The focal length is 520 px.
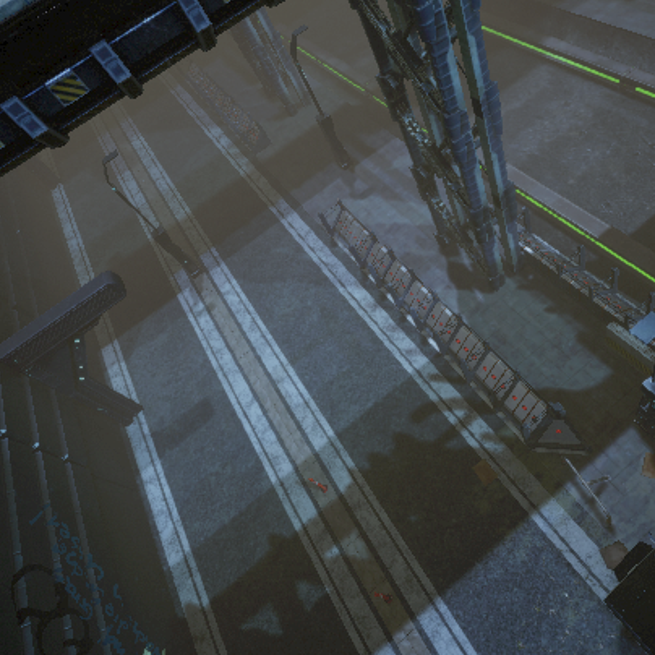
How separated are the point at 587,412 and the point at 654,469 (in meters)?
1.96

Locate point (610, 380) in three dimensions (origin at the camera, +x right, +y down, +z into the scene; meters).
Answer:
(7.49, 1.38, 12.85)

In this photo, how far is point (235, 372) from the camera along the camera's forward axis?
722 inches

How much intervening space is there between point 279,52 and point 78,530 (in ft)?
65.4

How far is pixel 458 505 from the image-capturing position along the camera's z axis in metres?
13.0

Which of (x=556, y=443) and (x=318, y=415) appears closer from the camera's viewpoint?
(x=556, y=443)

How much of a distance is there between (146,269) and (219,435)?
374 inches

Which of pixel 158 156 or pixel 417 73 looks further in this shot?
pixel 158 156

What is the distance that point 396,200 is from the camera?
19.5 metres

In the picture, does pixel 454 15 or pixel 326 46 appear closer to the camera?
pixel 454 15

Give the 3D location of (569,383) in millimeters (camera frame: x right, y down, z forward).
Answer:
(6557, 1486, 13272)

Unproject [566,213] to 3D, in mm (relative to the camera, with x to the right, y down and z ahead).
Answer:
(8144, -3897, 16431)

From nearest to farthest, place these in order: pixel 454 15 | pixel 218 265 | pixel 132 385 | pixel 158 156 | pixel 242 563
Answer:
pixel 454 15, pixel 242 563, pixel 132 385, pixel 218 265, pixel 158 156

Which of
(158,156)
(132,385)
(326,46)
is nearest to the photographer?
(132,385)

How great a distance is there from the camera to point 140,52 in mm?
7485

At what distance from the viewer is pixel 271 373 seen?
58.0 ft

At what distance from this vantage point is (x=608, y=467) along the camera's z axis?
1189 centimetres

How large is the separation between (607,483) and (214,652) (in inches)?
412

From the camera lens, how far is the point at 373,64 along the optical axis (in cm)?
2715

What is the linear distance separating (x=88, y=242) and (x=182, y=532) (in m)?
16.0

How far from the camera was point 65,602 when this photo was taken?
1163 cm

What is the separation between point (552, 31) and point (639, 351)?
17.9 m

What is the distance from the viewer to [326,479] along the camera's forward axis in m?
14.9
